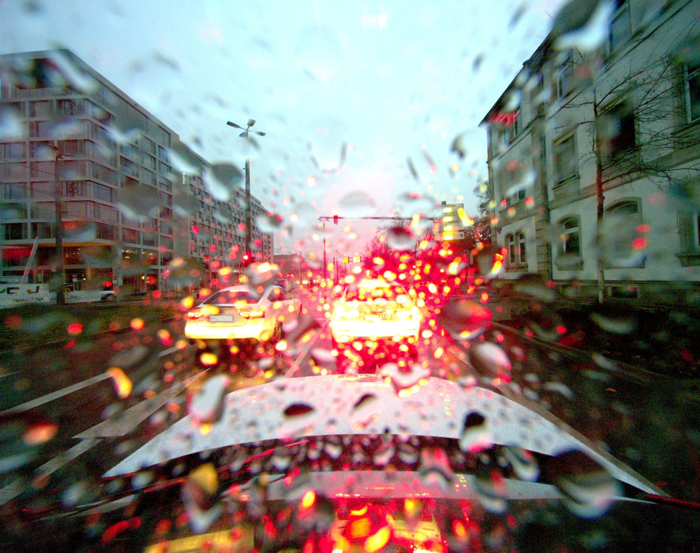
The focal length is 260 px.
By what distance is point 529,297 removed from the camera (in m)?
14.4

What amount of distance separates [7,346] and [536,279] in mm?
19440

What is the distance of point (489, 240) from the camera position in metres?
15.5

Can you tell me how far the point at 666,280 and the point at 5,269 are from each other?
255ft

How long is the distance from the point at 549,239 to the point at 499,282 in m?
5.16

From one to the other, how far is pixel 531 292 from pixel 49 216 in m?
62.9

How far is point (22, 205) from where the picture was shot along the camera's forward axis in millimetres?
40317

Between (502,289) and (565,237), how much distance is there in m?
5.62

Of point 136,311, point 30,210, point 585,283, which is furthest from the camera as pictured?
point 30,210

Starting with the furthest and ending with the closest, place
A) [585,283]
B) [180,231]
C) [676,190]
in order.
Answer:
[180,231], [585,283], [676,190]

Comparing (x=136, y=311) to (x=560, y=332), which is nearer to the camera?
(x=560, y=332)

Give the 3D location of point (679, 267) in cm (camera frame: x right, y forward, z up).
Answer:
(975, 788, 23)

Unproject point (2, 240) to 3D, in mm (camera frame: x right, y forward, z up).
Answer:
(-59876, 44482, 5694)

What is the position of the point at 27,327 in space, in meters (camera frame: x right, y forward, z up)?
(-11.90, 9.50, -1.89)

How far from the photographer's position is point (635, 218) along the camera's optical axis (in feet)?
30.5

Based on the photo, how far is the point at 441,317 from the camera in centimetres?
484

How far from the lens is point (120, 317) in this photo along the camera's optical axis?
10742 millimetres

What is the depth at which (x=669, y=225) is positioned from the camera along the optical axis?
8102 millimetres

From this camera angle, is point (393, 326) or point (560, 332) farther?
point (560, 332)

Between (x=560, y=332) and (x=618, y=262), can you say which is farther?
(x=618, y=262)

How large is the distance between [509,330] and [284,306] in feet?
19.5

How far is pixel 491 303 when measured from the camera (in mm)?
13095

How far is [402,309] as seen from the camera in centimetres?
499
